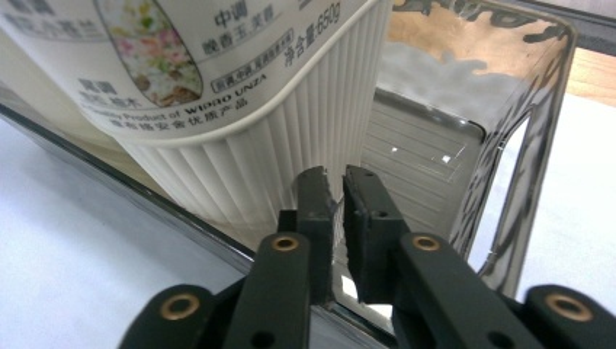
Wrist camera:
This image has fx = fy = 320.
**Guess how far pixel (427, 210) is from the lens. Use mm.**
177 mm

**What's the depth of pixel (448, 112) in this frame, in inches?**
8.1 in

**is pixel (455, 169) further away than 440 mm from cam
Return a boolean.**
false

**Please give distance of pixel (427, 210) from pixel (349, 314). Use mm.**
121 mm

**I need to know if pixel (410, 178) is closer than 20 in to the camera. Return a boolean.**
true

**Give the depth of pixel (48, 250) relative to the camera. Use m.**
0.174 m

